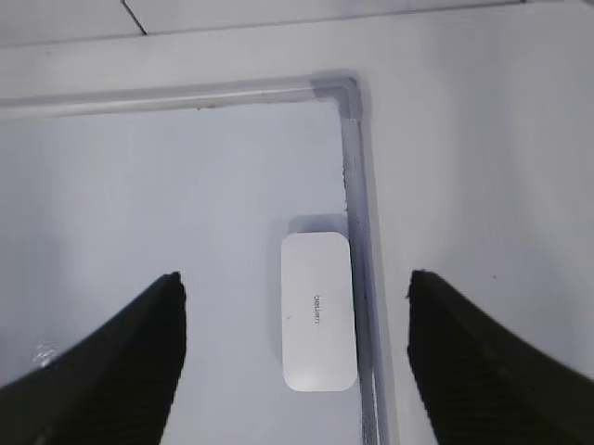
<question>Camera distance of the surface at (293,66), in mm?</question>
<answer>Its depth is about 465 mm.</answer>
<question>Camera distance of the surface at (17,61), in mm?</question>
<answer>Its depth is about 489 mm.</answer>
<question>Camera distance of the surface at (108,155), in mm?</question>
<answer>Its depth is about 460 mm.</answer>
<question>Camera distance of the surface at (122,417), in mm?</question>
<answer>Its depth is about 80 mm.</answer>
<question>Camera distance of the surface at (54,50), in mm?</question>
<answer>Its depth is about 488 mm.</answer>
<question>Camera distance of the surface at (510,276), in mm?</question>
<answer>Its depth is about 412 mm.</answer>
